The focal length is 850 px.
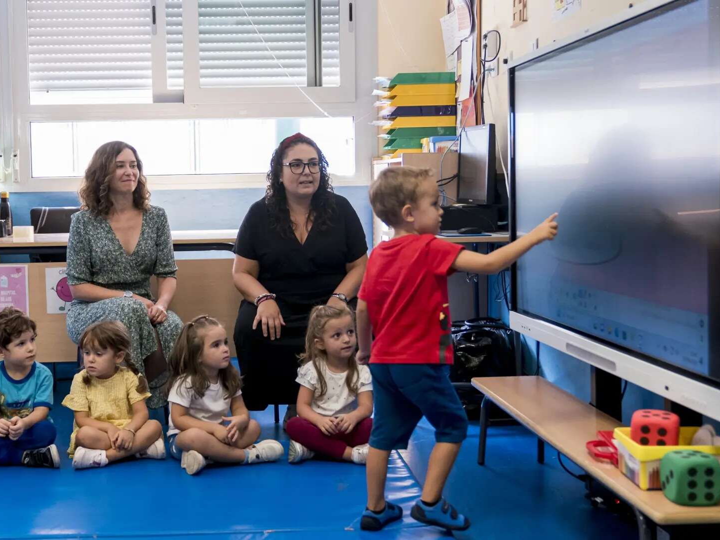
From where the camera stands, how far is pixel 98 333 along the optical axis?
2.90 m

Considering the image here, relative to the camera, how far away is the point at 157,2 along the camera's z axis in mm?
4910

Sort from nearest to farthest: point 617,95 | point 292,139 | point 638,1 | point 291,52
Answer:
point 617,95, point 638,1, point 292,139, point 291,52

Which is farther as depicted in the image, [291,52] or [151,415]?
[291,52]

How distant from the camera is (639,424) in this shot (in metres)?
1.82

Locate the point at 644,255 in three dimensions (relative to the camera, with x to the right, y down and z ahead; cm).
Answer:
(66, -3, 202)

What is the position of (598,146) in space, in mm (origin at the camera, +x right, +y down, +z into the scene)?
(619, -322, 2256)

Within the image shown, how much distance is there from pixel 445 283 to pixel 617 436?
1.92ft

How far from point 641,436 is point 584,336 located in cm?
56

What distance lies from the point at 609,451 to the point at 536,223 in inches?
36.7

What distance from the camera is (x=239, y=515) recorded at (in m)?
2.39

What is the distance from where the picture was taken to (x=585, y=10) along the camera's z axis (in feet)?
9.82

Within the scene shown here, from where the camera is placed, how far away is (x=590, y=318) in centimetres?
231

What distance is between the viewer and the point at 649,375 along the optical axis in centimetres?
195

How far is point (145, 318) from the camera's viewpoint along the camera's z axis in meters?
3.25

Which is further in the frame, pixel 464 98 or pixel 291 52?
pixel 291 52

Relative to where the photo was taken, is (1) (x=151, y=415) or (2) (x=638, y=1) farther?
(1) (x=151, y=415)

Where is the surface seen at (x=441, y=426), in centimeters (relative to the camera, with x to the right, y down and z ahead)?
(21, 40, 221)

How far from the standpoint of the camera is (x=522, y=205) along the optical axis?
2787 millimetres

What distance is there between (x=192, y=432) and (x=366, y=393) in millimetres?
607

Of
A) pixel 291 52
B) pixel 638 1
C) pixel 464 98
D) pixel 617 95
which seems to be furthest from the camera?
pixel 291 52

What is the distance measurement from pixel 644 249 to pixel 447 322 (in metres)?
0.51

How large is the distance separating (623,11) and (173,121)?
11.4ft
